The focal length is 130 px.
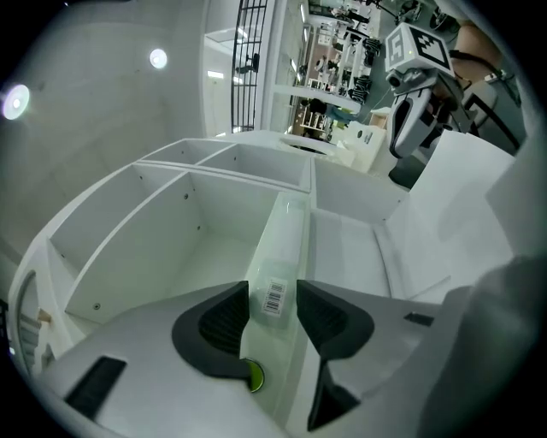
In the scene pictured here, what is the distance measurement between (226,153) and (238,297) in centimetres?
48.2

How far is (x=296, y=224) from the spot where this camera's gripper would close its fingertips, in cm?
6.4

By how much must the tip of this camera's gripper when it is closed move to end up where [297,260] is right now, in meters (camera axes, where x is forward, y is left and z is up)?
(0.013, -0.017, 0.012)

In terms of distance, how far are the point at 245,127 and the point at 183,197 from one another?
468.9cm

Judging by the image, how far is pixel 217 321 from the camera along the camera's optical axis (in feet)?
0.183

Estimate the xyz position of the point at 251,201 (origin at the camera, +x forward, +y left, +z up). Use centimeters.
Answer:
(30.7, 5.1, 4.1)

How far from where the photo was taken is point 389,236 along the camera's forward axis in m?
0.517

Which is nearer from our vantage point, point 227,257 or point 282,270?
point 282,270

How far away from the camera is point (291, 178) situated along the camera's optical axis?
535mm

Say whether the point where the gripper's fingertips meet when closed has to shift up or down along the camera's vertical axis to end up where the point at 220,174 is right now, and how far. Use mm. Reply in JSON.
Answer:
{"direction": "up", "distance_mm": 157}

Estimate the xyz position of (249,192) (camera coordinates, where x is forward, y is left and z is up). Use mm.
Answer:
(292, 55, 59)

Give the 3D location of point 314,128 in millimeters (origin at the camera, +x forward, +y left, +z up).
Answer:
(4554, -1737, 3706)

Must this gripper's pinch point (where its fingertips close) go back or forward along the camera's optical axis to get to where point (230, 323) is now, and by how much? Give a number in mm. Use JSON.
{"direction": "back", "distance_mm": 43}

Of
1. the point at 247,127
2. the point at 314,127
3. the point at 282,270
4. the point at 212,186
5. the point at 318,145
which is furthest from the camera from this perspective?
the point at 314,127

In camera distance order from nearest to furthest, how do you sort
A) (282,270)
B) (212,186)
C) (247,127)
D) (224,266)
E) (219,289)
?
1. (219,289)
2. (282,270)
3. (212,186)
4. (224,266)
5. (247,127)

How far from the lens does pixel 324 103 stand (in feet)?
8.379

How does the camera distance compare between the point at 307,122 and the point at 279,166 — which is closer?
the point at 279,166

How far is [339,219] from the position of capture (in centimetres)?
60.6

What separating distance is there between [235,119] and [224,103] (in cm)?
79.9

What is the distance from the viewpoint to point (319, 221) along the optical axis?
57.0 cm

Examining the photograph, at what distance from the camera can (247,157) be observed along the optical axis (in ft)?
1.696

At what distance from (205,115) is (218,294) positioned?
5.143m

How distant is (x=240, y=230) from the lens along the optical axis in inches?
15.74

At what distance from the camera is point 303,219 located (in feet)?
0.516

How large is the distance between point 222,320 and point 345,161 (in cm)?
140.1

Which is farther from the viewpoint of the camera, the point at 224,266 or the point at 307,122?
the point at 307,122

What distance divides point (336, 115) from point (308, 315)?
4196 mm
